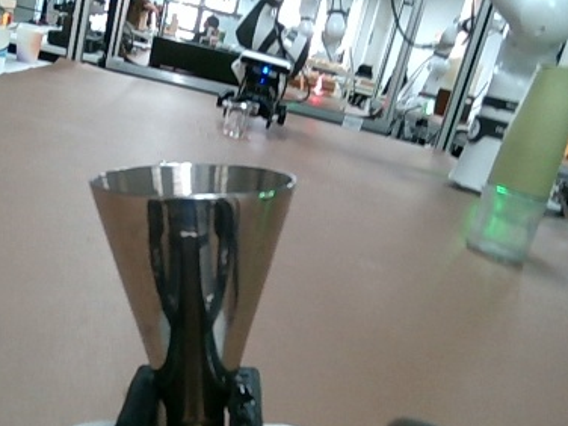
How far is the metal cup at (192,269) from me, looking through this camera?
11.8 cm.
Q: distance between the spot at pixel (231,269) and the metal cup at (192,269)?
0.8 cm.
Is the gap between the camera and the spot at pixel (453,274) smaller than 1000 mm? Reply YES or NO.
YES.
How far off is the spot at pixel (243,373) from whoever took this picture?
15.7 cm.
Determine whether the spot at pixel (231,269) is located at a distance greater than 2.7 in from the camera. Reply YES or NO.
YES.
